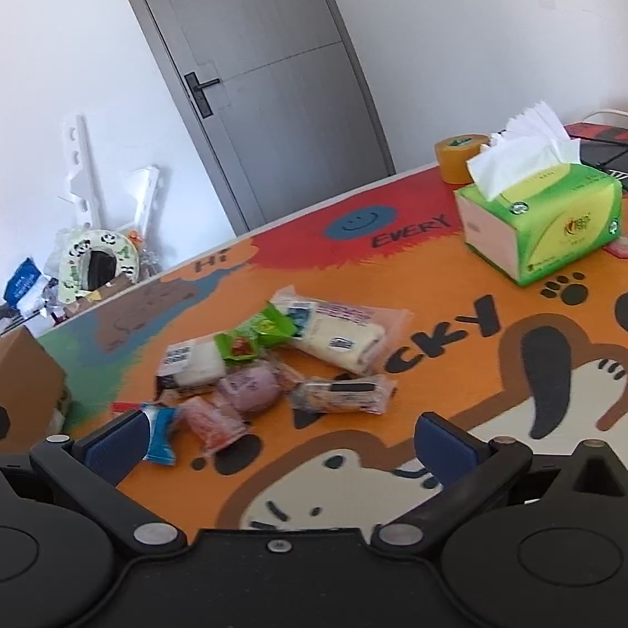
(1) Suppose a toss meant for the green pouch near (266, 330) hit the yellow tape roll instead. Did it go wide to the left or right of the target, as seen by the camera?
Solution: right
(2) From which side should air be blown at the yellow tape roll to move it away from the photo's middle, left or right?
Solution: left
(3) With fake shallow focus locked on the nearest part of the scene, which of the yellow tape roll or the green pouch would look softer?
Solution: the yellow tape roll
